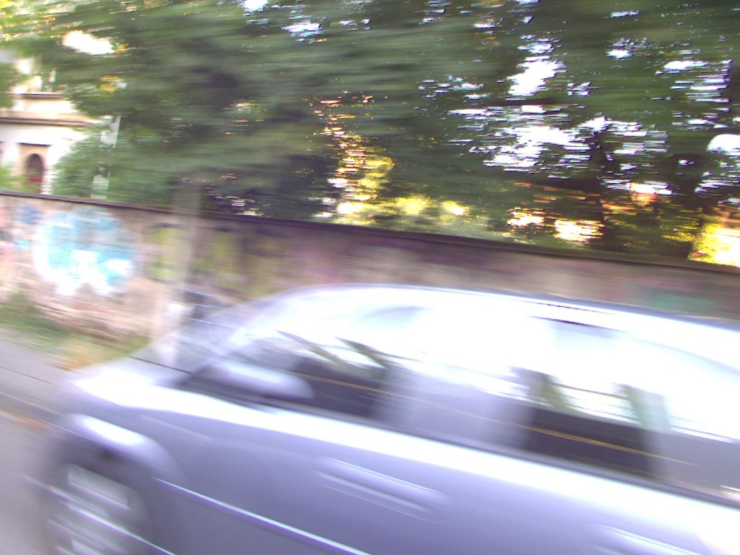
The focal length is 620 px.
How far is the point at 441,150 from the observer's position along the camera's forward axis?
6.32 m

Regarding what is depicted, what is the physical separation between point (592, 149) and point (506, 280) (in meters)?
2.18

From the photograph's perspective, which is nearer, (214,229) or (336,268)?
(336,268)

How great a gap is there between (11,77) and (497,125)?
16.6 metres

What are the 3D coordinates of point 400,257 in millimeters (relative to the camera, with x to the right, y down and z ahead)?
(335, -228, 7399)

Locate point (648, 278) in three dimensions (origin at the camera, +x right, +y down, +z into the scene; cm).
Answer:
(264, 0, 645)

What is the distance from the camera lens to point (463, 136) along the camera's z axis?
6.31m

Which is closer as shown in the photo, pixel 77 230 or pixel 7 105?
pixel 77 230

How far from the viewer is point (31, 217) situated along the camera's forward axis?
992 centimetres

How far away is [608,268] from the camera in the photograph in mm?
6576

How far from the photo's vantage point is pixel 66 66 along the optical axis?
5.81 m

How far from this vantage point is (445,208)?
601 centimetres

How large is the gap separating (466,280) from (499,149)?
1.46 m

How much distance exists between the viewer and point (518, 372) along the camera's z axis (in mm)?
2760

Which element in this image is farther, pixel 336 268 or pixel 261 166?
pixel 336 268

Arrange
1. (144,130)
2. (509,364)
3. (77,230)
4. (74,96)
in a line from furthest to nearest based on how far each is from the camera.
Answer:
(77,230) > (74,96) > (144,130) > (509,364)

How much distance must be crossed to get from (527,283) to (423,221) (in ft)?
36.9

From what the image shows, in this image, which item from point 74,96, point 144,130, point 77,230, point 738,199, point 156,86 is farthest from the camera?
point 77,230

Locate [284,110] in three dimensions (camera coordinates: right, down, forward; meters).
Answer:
(-0.86, -1.60, 6.10)

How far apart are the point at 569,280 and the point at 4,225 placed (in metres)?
9.18

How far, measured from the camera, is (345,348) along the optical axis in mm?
3887

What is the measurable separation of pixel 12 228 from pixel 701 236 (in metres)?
10.6

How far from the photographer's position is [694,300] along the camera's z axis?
20.6ft
